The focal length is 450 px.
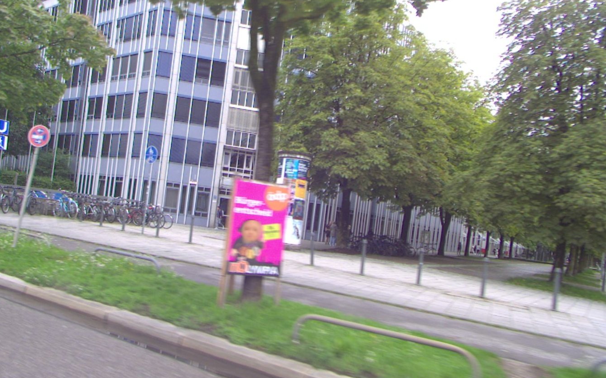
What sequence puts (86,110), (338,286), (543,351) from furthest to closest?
1. (86,110)
2. (338,286)
3. (543,351)

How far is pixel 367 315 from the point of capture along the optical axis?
727 centimetres

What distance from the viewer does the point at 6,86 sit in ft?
34.8

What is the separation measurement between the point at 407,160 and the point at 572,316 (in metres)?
12.1

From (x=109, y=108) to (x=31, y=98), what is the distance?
26.7 m

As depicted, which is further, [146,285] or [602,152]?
[602,152]

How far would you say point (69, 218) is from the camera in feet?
58.3

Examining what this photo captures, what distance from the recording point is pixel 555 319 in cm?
916

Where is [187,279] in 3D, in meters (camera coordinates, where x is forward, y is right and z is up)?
(8.15, -2.16, -1.64)

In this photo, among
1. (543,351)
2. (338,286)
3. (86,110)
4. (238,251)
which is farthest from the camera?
(86,110)

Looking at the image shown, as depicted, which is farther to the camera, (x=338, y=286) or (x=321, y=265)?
(x=321, y=265)

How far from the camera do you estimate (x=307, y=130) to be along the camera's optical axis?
894 inches

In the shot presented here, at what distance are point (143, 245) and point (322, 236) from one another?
25096mm

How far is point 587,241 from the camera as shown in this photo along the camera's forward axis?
16.9 metres

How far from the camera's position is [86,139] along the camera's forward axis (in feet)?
126

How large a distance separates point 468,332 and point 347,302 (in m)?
2.01

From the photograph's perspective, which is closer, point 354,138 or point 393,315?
point 393,315

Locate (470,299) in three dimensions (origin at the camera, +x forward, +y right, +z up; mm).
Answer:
(10150, 3670, -2379)

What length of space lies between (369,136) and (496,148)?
6134 mm

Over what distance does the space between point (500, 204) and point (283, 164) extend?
30.0ft

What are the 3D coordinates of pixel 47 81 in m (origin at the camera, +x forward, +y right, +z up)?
(13.29, -7.80, 3.17)

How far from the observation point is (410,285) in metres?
11.2

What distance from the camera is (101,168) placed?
36.6 metres
